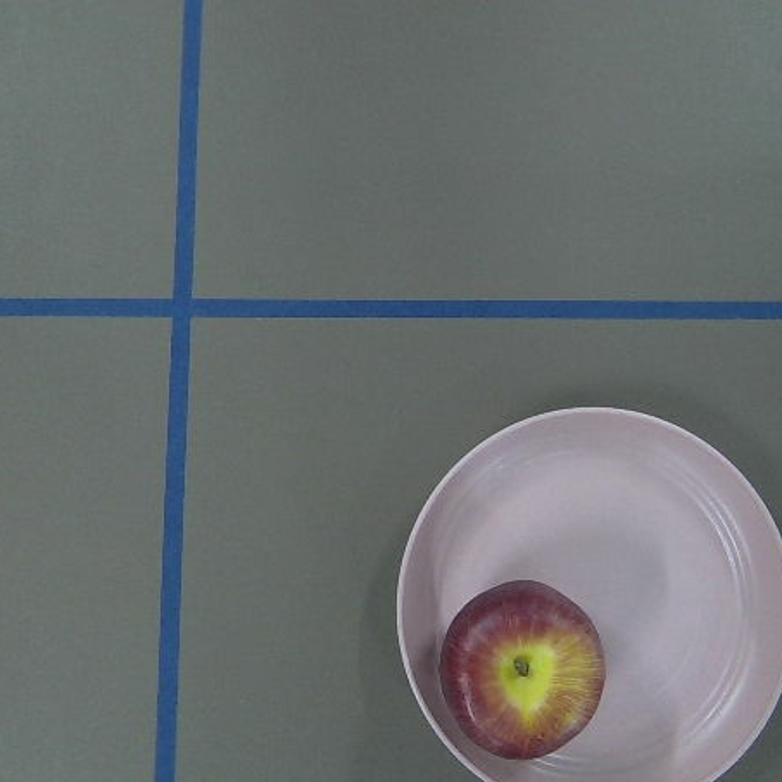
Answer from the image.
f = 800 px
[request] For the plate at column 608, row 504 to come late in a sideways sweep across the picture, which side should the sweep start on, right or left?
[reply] left
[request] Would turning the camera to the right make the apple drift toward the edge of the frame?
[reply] no
